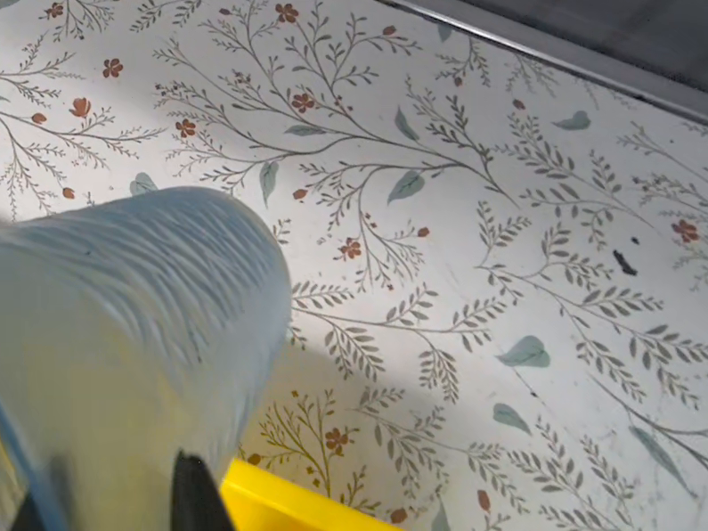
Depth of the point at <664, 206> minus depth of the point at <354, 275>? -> 0.077 m farther.
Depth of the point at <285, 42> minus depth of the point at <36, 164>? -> 0.081 m farther.
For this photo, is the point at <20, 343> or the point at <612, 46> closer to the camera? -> Should be the point at <20, 343>.
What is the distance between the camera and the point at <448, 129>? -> Maybe 0.482 m.
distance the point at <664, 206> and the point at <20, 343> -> Looks like 0.496 m.
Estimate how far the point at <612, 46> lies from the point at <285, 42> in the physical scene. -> That's roughly 0.256 m.
